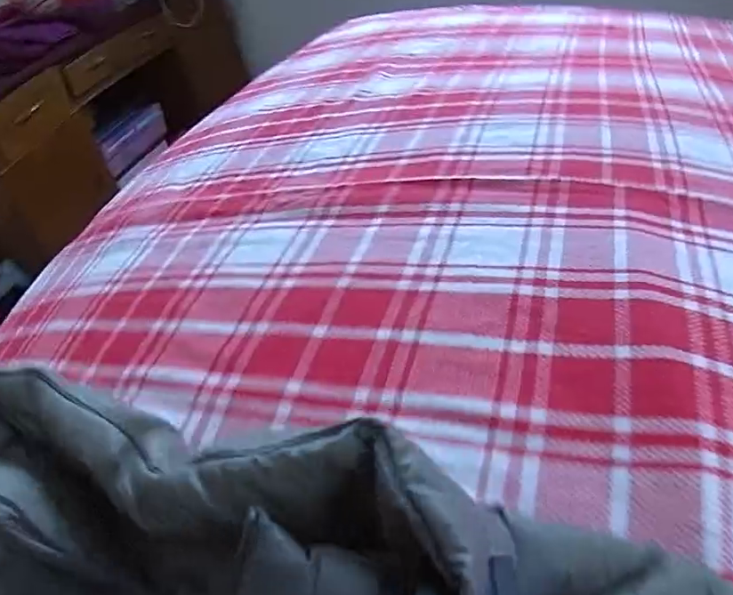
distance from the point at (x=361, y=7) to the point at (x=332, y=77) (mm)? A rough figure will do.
I'd say 1302 millimetres.

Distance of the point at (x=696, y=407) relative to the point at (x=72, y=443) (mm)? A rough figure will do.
That's roughly 255 millimetres.

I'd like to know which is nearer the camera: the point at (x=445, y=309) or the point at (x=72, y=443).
Should be the point at (x=72, y=443).

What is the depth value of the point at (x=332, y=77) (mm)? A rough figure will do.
Roughly 696 millimetres from the viewpoint.

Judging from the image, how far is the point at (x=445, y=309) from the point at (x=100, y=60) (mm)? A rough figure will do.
Estimated: 1606 millimetres.

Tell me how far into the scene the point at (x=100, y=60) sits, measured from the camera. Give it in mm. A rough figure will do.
I'd estimate 1411 millimetres.

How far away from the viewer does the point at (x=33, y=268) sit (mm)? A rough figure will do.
It's roughly 1433 millimetres from the lens.

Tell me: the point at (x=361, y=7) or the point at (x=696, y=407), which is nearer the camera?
The point at (x=696, y=407) is closer to the camera.

